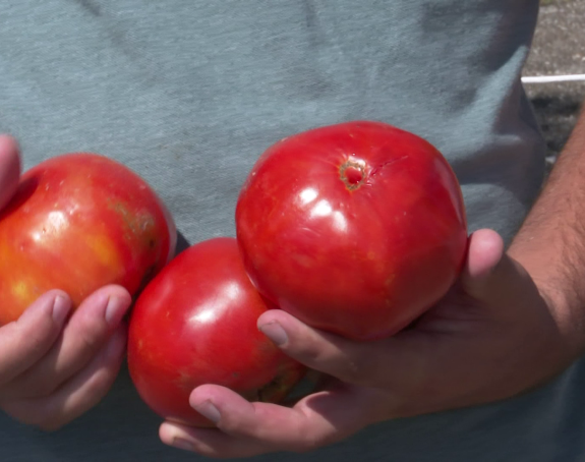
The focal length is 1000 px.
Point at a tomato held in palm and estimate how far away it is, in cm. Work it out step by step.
Position in the image: (352, 227)
Edges: (236, 213), (466, 243)
Apparent size = √((466 − 236)² + (243 − 213)²) = 232 px
Physical size ≈ 11.2 cm
Distance = focal length × physical size / apparent size = 1000 × 11.2 / 232 = 48.3 cm
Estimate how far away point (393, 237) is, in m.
0.471
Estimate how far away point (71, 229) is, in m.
0.519
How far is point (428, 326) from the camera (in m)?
0.546
